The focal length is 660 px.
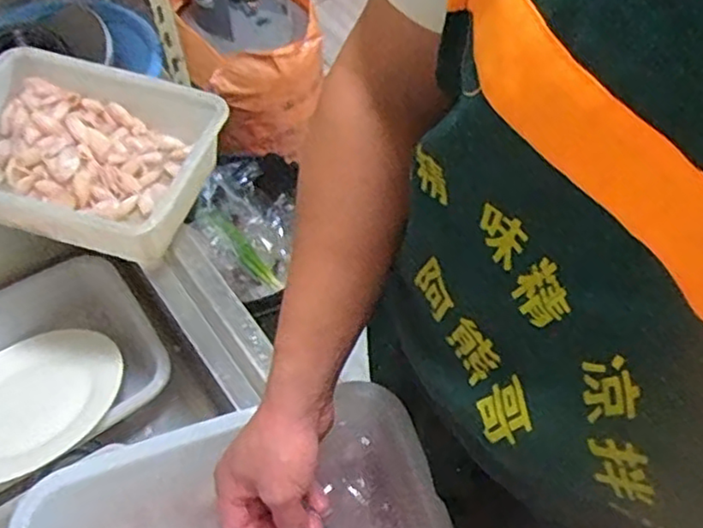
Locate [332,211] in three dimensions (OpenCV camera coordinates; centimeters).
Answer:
(-1.2, -3.6, 45.5)

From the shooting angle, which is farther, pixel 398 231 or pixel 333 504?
pixel 333 504

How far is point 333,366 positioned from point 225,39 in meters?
0.98

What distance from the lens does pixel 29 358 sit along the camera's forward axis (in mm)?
931

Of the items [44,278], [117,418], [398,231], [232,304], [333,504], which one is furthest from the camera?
[44,278]

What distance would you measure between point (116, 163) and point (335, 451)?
42.9 centimetres

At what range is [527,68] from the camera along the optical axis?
9.86 inches

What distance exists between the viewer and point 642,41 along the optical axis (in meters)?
0.21

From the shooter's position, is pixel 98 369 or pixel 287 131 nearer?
pixel 98 369

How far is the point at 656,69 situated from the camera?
21.4 centimetres

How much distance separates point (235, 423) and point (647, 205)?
0.43 metres

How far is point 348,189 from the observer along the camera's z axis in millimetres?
446

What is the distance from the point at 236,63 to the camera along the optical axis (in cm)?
129.0

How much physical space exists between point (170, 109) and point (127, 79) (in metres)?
0.06

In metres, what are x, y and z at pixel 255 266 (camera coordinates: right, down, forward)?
(-0.183, 0.005, 1.288)

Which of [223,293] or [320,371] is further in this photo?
[223,293]

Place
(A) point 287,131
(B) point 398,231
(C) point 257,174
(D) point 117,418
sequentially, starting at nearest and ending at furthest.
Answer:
1. (B) point 398,231
2. (D) point 117,418
3. (C) point 257,174
4. (A) point 287,131

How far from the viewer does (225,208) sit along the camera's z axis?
128.3 centimetres

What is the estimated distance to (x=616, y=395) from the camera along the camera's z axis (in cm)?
28.4

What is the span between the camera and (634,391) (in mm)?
279

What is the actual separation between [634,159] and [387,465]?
1.390ft

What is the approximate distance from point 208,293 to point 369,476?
0.912 feet

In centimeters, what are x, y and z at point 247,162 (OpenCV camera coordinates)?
(-20.3, -19.8, 131.7)
